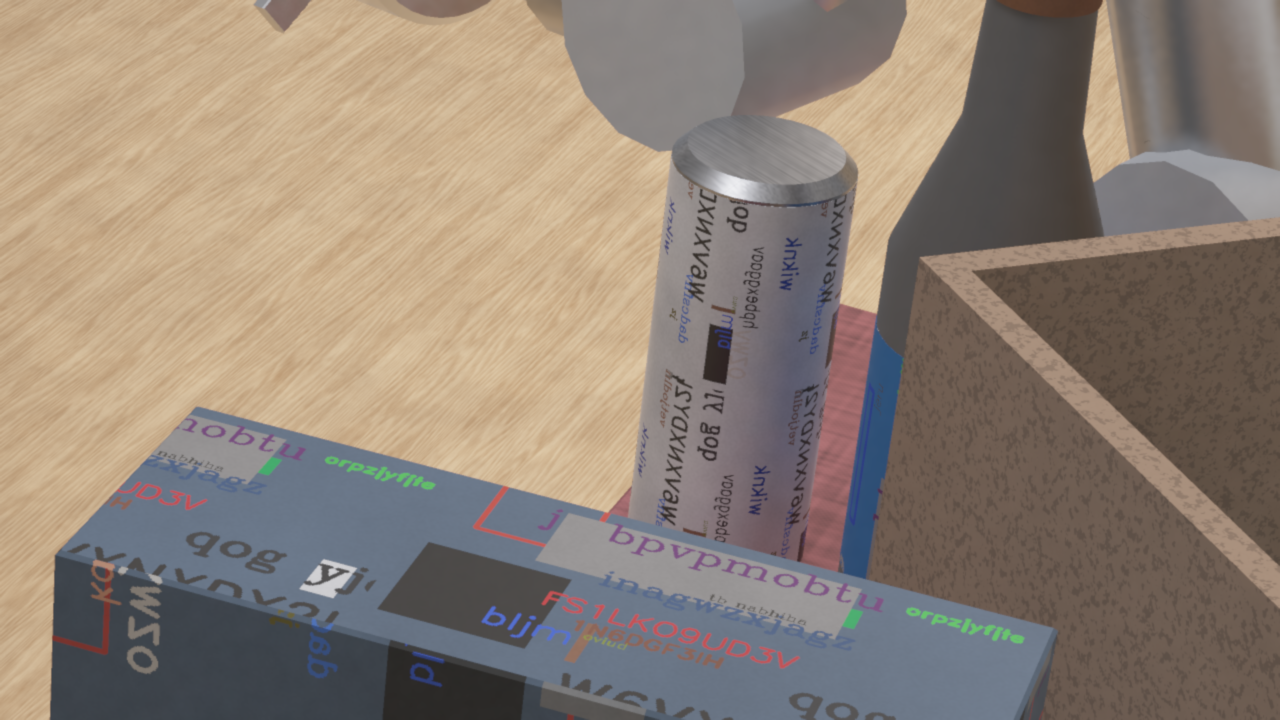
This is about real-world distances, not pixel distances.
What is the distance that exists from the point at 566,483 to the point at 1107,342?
1.522 m

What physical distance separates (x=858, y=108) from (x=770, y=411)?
1857 mm

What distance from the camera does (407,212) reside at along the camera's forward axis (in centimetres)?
262.2

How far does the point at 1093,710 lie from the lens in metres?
0.725

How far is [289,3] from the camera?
120.2cm

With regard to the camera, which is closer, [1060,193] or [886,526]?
[886,526]

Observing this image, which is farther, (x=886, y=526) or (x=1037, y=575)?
(x=886, y=526)

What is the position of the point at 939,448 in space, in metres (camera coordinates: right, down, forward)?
(0.064, 0.019, 0.772)

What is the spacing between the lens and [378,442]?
2.327 m

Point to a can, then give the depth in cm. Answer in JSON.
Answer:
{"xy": [743, 331], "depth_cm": 101.3}

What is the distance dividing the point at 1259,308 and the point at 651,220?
185.2 cm

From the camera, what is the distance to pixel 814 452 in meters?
1.051

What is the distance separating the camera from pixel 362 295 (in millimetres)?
2502

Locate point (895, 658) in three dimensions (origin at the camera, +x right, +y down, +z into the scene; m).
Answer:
(0.044, 0.052, 0.629)

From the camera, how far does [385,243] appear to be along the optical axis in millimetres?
2575

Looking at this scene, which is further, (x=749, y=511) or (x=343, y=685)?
(x=749, y=511)

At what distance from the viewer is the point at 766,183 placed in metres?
0.996

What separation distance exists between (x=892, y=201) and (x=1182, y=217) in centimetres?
171.7
